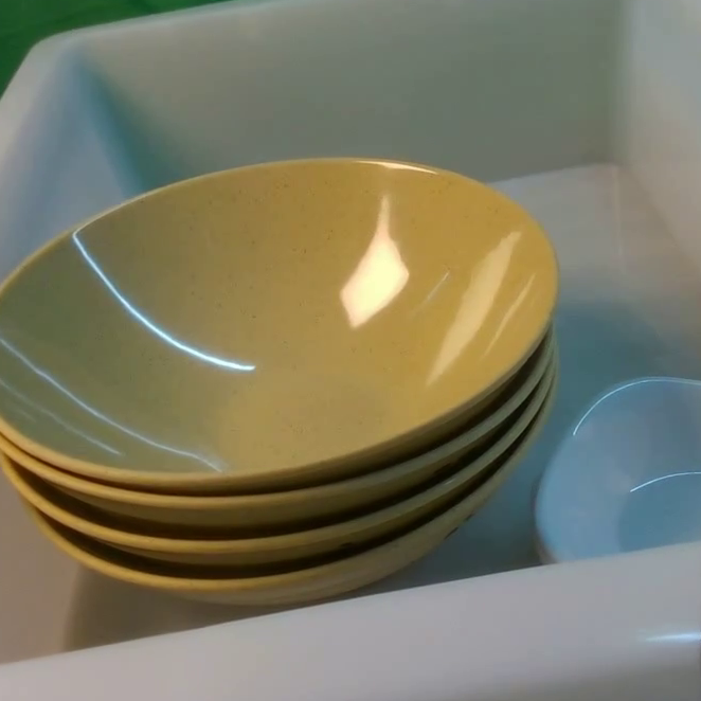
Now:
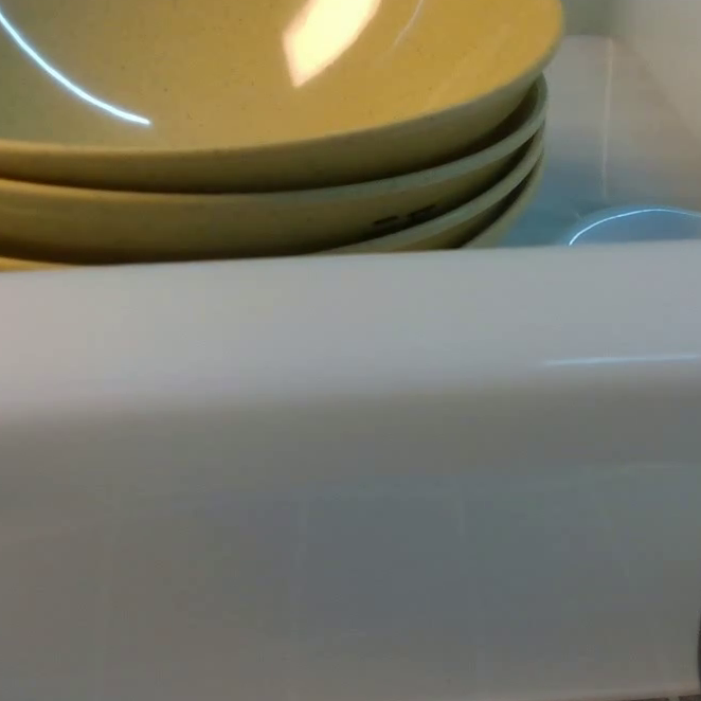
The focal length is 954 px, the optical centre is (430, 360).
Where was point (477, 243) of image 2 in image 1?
[507, 466]
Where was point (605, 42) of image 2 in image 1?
[609, 170]
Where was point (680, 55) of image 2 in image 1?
[669, 190]
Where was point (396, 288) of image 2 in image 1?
[455, 603]
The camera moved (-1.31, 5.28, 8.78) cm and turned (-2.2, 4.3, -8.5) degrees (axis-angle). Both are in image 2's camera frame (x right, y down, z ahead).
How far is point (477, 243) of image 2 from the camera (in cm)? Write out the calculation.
In image 1: (507, 466)
Lens distortion: small
With the camera's turn undone = (507, 466) rotated by (2.2, -4.3, 8.5) degrees = (422, 434)
Disparity in y = 434 - 243 = 191 px
Pixels from centre = 434 - 360 = 74 px
Depth = (focal length * move down - pixels from centre * move ahead) / disparity = (954 * 5.28 - 74 * 8.78) / 191 = (5037.12 - 649.72) / 191 = 4387.4 / 191 = 23.0 cm
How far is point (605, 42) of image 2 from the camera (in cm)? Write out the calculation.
In image 1: (609, 170)
Lens distortion: small
With the camera's turn undone = (609, 170) rotated by (2.2, -4.3, 8.5) degrees = (566, 158)
Disparity in y = 158 - 42 = 116 px
Pixels from centre = 158 - 360 = -202 px
Depth = (focal length * move down - pixels from centre * move ahead) / disparity = (954 * 5.28 - (-202) * 8.78) / 116 = (5037.12 - (-1773.56)) / 116 = 6810.68 / 116 = 58.7 cm
